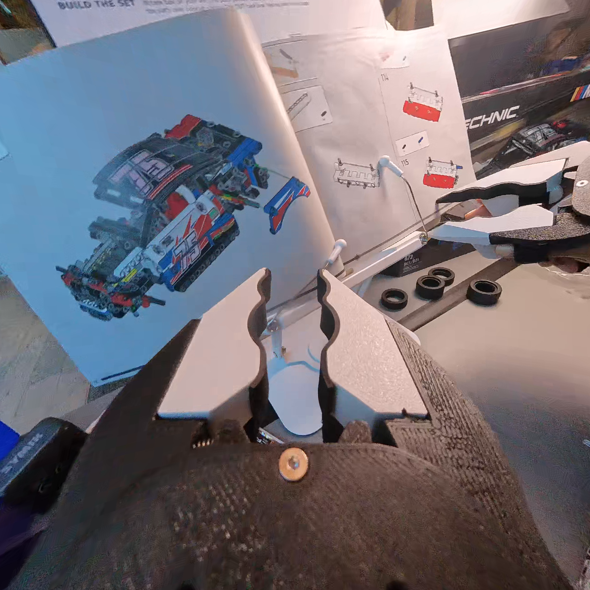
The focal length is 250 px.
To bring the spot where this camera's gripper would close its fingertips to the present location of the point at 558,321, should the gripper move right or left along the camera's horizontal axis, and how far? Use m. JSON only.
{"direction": "right", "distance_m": 0.369}

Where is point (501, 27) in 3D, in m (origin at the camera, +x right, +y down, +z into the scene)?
(0.275, -0.356, 0.329)

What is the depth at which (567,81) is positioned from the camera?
1.190 feet

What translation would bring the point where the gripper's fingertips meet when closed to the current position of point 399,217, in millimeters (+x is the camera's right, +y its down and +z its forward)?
(112, -70, 114)

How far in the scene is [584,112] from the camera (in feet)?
1.303

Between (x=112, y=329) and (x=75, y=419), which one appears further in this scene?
(x=75, y=419)

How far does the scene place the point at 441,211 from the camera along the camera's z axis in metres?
0.294

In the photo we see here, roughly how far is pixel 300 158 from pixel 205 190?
2.95 inches

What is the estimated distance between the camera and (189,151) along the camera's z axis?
0.489 feet

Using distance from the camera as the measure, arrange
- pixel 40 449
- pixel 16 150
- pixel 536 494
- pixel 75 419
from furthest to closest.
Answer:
pixel 75 419
pixel 40 449
pixel 536 494
pixel 16 150

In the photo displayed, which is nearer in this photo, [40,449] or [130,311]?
[130,311]

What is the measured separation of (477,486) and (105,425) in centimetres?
8.4

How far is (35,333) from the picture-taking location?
1.744 m

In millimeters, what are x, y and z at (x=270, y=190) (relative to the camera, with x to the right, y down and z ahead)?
(-17, -73, 172)

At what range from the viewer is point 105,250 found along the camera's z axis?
5.67 inches

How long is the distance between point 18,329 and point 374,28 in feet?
8.822

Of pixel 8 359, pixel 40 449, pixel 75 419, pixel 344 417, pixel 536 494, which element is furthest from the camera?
pixel 8 359

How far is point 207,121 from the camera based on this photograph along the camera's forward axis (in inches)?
5.92

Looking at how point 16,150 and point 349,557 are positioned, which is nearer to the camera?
point 349,557

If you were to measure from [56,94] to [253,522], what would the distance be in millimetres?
196

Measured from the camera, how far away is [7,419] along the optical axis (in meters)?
1.208

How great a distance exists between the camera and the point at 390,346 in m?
0.083

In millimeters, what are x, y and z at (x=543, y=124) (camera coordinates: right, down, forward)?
(387, -266, 386)

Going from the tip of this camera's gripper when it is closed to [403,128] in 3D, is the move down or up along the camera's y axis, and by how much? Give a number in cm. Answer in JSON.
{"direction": "up", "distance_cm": 16.1}

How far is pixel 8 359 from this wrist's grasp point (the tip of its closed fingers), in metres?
2.341

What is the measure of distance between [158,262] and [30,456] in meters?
0.285

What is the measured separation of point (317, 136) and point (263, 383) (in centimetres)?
21.8
